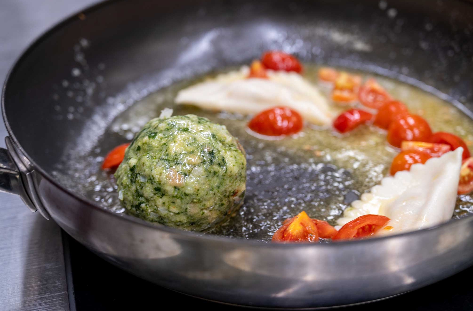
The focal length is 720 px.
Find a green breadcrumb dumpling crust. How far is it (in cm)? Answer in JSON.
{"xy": [183, 173], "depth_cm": 31.6}
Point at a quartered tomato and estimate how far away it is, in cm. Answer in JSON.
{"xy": [362, 227], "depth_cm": 33.2}
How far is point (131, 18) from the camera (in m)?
0.482
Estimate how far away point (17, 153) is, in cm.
30.5
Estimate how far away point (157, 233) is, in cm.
26.9
